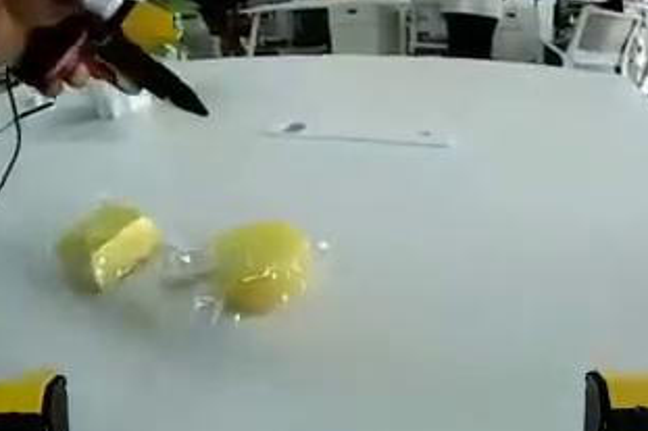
**How wide is the yellow silicone block at pixel (261, 259), so I know how far to open the claw?**
~7.7 centimeters

**From this vantage point, how far off is the yellow silicone block at pixel (261, 259)?**
~33.6 centimeters

